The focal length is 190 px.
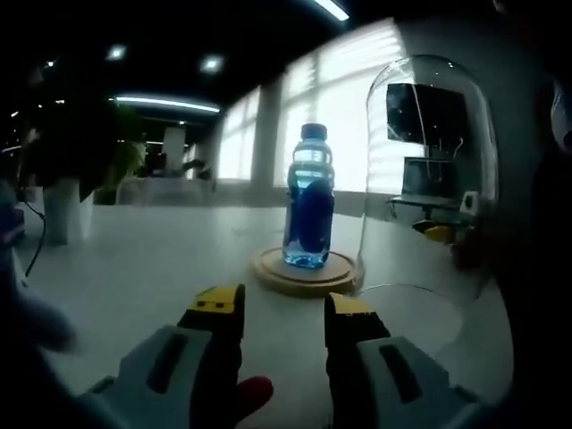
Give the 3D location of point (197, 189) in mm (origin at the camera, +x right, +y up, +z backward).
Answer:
(-586, 116, -1078)

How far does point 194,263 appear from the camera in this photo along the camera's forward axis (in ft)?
0.980

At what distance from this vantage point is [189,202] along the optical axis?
3.452 ft

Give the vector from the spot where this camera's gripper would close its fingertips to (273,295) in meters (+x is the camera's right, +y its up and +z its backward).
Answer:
(-0.022, -0.063, -0.102)

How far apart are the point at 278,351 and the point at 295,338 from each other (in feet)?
0.081

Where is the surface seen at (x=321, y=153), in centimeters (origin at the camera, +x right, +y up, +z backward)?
(4.0, 7.4, -25.0)

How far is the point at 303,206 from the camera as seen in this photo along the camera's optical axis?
0.263 m

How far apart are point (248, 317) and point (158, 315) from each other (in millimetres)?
102

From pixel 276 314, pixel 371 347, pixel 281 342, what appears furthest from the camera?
pixel 276 314

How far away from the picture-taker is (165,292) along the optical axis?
0.608 feet

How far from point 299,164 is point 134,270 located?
0.312 m

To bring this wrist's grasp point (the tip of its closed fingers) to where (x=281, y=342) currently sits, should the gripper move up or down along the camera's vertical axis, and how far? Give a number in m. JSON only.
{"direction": "down", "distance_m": 0.073}

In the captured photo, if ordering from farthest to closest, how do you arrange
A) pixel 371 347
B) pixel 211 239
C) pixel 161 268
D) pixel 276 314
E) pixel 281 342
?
pixel 211 239
pixel 161 268
pixel 276 314
pixel 281 342
pixel 371 347

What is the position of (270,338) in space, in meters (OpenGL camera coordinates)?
(-0.020, -0.122, -0.145)

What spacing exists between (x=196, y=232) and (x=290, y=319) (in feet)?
1.458

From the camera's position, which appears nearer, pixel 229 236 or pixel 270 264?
pixel 270 264

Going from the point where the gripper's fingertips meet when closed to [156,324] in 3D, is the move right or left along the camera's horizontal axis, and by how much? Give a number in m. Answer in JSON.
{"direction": "left", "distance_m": 0.131}

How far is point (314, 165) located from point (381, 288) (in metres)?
0.210

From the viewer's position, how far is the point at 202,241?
0.436 meters

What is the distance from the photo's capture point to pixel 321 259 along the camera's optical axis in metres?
0.274

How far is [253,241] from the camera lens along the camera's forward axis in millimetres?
492

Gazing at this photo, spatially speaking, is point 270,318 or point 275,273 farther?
point 275,273

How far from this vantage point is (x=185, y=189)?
40.77 inches

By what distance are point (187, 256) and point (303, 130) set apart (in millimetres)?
313

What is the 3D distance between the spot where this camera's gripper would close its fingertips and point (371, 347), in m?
0.078

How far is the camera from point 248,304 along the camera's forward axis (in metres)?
0.200
